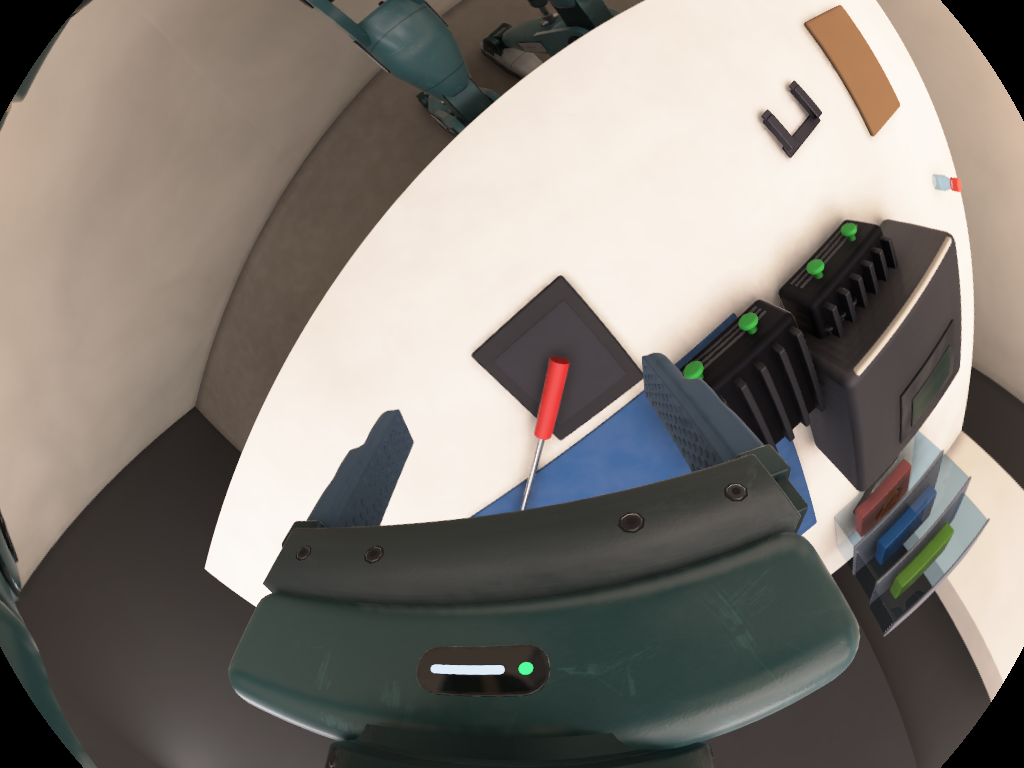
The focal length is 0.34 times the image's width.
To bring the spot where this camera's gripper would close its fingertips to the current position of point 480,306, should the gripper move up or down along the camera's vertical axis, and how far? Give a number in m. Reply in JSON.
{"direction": "up", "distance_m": 0.076}

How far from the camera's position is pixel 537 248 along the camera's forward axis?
10.86 inches

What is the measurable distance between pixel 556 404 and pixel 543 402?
0.01 m

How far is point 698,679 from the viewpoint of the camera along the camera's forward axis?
2.7 cm

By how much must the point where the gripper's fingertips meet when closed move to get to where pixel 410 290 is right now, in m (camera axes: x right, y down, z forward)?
(-0.095, -0.092, 0.141)

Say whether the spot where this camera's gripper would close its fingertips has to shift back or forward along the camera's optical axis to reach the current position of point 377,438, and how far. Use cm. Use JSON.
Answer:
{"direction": "back", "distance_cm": 1.9}

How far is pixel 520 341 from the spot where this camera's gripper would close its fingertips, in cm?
15.9

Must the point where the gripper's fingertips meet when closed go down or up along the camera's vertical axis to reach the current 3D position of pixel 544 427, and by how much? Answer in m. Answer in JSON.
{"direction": "down", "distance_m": 0.033}

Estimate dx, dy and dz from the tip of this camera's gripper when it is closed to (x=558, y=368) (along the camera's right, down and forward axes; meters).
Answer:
(0.036, -0.022, 0.146)

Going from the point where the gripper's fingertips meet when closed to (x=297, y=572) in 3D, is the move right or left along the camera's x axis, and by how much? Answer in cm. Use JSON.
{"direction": "left", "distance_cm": 5.1}

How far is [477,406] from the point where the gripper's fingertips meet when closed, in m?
0.20

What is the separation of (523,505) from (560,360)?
179mm

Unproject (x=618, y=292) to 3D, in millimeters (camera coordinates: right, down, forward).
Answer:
(94, -81, 290)

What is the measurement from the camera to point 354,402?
346mm

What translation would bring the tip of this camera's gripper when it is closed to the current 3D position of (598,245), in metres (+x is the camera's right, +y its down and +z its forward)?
(0.070, -0.126, 0.120)

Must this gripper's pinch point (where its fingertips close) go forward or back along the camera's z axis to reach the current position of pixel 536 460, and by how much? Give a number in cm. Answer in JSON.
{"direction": "forward", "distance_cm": 19.7}

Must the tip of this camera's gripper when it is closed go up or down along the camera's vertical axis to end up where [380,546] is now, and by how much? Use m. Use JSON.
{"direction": "down", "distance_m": 0.025}

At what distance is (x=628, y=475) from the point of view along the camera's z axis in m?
0.38

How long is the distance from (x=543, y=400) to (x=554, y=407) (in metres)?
0.01

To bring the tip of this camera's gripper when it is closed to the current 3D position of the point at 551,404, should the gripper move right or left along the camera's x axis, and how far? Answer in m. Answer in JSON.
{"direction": "right", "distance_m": 0.032}
